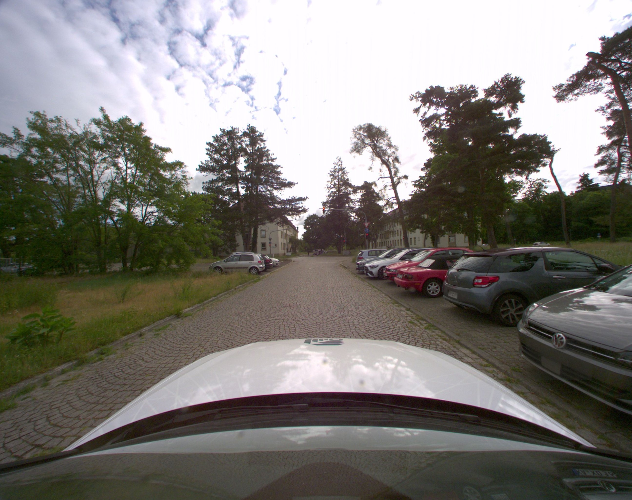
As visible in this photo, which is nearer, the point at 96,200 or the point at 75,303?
the point at 75,303

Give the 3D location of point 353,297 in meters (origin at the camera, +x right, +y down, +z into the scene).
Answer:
(1.03, 1.52, 7.37)

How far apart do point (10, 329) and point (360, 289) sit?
9.00 metres

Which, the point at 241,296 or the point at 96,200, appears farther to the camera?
the point at 96,200

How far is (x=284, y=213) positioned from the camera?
33976mm

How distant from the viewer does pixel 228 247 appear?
65.1 meters

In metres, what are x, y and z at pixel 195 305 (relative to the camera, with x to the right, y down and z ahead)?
(-3.82, 1.70, 7.22)

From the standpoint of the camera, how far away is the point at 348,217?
54.4m

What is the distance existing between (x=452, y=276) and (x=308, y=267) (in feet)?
54.3

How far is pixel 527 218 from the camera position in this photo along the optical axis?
7922 cm

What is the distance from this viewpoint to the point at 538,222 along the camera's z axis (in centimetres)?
7741

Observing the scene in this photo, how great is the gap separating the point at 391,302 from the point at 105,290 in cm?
1120

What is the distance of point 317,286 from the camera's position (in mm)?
9636

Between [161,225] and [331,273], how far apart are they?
10.9m

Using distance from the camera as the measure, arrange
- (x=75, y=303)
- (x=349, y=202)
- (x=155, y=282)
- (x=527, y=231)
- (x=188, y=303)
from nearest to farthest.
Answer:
1. (x=188, y=303)
2. (x=75, y=303)
3. (x=155, y=282)
4. (x=349, y=202)
5. (x=527, y=231)

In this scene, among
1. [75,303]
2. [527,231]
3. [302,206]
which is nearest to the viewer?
[75,303]

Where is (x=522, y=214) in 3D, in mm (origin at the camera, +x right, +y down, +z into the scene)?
(65944, -11064, 77203)

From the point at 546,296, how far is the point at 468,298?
1.80m

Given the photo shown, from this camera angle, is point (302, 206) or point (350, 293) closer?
point (350, 293)

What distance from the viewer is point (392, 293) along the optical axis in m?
8.02

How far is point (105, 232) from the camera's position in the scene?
16.0m

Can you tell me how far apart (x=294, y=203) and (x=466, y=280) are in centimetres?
3622

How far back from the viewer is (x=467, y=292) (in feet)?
15.9
